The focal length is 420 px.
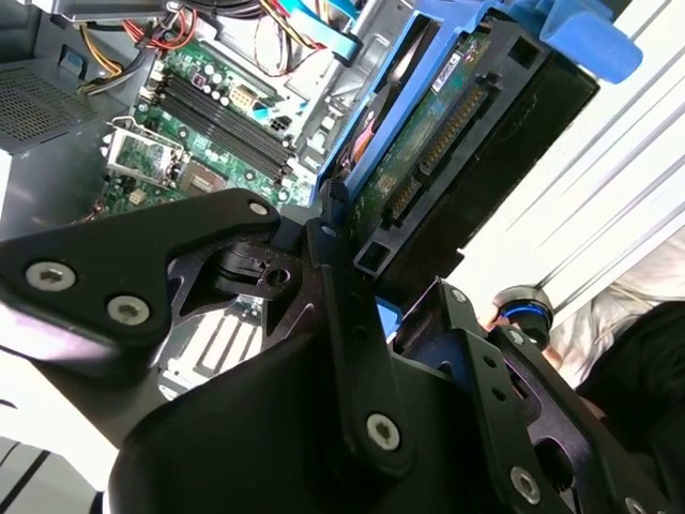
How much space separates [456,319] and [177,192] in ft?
1.319

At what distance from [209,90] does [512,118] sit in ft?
1.108

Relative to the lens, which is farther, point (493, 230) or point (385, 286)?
point (493, 230)

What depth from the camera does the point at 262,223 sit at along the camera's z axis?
0.107 metres

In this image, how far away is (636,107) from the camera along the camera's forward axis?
0.371 m

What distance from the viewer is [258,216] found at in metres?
0.109

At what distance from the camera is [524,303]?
0.462 meters

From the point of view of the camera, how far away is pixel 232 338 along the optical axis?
0.486 metres

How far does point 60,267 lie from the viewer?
6.7 cm

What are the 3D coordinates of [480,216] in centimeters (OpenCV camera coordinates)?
(4.0, -1.1, 12.1)

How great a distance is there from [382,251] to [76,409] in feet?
0.293

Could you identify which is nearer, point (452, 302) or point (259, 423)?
point (259, 423)

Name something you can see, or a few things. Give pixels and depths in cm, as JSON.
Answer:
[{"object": "disk", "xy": [448, 118], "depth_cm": 10.9}]

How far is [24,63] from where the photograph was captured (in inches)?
14.73

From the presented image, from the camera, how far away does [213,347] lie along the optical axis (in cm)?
46.2

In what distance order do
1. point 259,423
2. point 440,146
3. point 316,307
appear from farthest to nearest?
point 440,146 → point 316,307 → point 259,423

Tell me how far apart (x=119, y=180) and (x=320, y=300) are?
42.8 centimetres

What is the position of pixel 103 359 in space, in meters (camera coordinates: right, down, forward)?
(-0.036, 0.016, 0.064)
